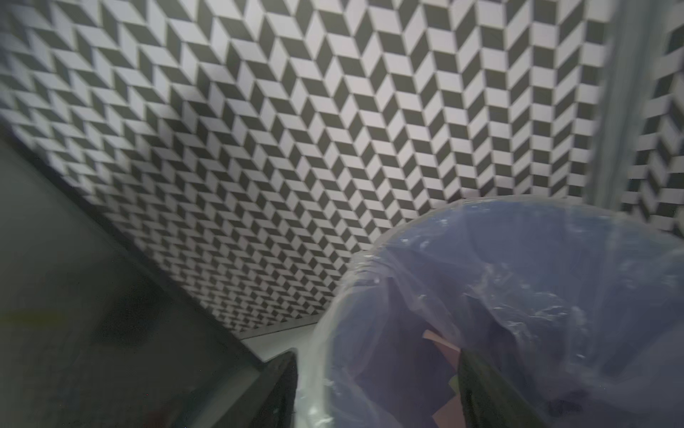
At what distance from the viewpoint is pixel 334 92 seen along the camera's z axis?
0.962 feet

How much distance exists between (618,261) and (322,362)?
0.711ft

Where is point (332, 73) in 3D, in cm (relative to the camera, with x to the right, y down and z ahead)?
(-2.8, -16.4, 28.1)

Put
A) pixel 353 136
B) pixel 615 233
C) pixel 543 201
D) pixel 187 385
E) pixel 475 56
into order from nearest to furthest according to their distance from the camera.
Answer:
pixel 615 233
pixel 543 201
pixel 187 385
pixel 475 56
pixel 353 136

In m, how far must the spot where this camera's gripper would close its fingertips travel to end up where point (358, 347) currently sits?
0.130

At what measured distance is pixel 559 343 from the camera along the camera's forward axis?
213 mm

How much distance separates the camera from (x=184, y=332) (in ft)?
0.608

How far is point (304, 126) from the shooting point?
12.63 inches

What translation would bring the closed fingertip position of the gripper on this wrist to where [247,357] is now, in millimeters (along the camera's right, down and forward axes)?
(-100, 58, 113)

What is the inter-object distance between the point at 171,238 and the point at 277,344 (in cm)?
32.2

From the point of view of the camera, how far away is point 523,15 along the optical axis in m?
0.237

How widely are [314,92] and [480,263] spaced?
0.268 m

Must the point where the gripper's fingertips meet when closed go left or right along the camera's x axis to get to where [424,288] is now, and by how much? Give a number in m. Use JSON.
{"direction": "right", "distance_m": 0.069}

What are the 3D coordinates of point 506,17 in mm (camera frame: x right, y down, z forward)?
(149, -192, 239)

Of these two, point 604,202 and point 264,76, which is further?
point 604,202

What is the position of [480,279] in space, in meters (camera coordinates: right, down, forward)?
(0.136, 0.058, 0.263)

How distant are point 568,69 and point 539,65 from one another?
1.23 inches

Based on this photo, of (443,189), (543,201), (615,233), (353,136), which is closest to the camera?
(615,233)

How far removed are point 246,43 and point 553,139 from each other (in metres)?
0.393

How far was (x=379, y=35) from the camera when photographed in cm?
25.5

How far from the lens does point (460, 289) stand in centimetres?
27.8

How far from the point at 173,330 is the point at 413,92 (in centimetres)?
32.5

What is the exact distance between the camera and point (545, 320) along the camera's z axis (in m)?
0.222

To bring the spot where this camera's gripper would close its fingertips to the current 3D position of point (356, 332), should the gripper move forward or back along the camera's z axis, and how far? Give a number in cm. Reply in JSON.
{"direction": "forward", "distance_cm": 11.8}

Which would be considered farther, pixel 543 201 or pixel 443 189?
pixel 443 189

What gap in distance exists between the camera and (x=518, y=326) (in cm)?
24.0

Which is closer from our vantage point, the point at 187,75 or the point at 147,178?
the point at 187,75
